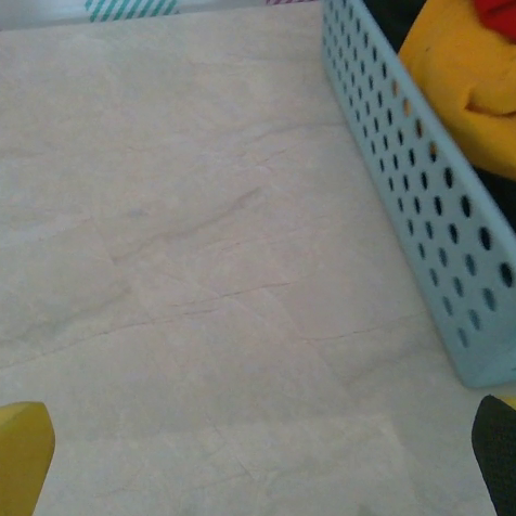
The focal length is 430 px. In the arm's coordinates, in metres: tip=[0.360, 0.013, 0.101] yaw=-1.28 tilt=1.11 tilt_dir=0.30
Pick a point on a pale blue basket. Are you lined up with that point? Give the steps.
Pale blue basket: pixel (424, 205)
Where the gripper would land if it went straight down: (271, 493)
Error right in the picture ≈ 0.071 m
Error up in the picture ≈ 0.104 m
Picture right, in the arm's axes = (cos(yaw), sin(yaw)) = (cos(-1.28), sin(-1.28)) = (0.287, -0.958)
Picture up, in the arm's axes = (-sin(yaw), cos(yaw)) = (0.958, 0.287)
Move = error right · picture right + error up · picture up = 0.071 · (0.287, -0.958) + 0.104 · (0.958, 0.287) = (0.120, -0.038) m
Target = tip + move = (0.360, 0.013) + (0.120, -0.038) = (0.480, -0.025) m
Length of the move = √(0.120² + (-0.038)²) = 0.126 m
Lined up (within 0.02 m)? 0.126 ≥ 0.02, so no
